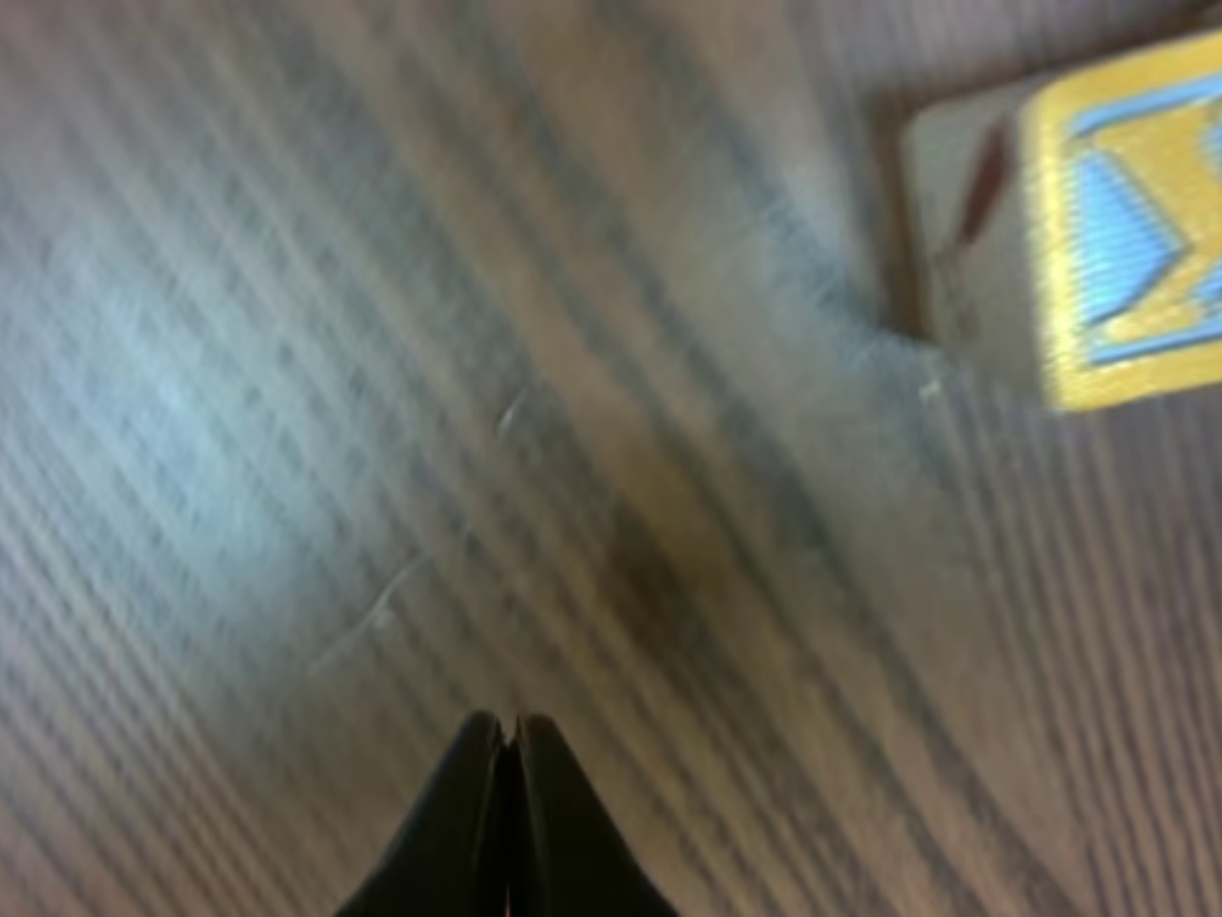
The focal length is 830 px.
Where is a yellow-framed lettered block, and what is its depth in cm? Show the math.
Location: (1118, 179)
Endpoints: (1107, 65), (1173, 390)
Span in the image = sqrt((1173 - 1107)**2 + (390 - 65)**2) = 332 px
True span ~ 2.9 cm
Depth = focal length * true span / span in the image = 830 * 2.9 / 332 = 7.2 cm
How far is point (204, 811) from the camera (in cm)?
14.2
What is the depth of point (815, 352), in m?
0.11
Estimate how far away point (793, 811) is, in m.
0.13
